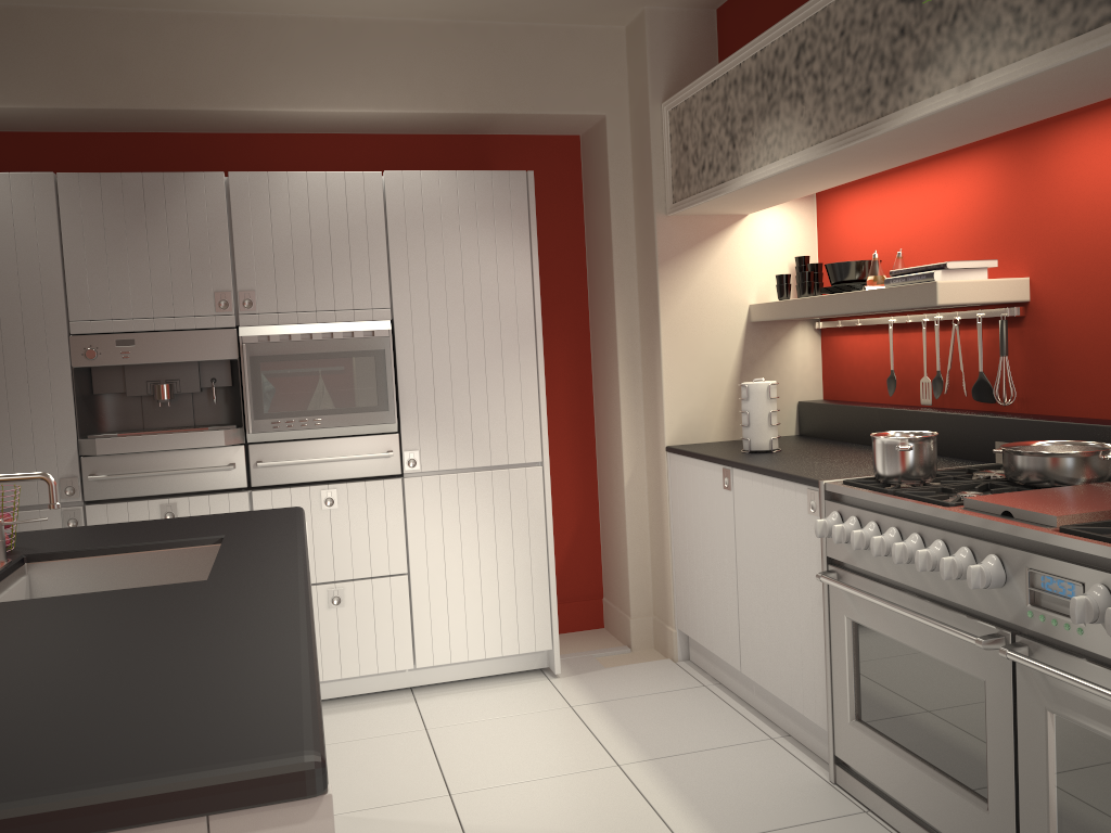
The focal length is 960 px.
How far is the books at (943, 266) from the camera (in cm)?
346.4
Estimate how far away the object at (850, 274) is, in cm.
406.3
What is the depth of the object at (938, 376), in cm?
374.6
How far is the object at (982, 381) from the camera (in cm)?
352.2
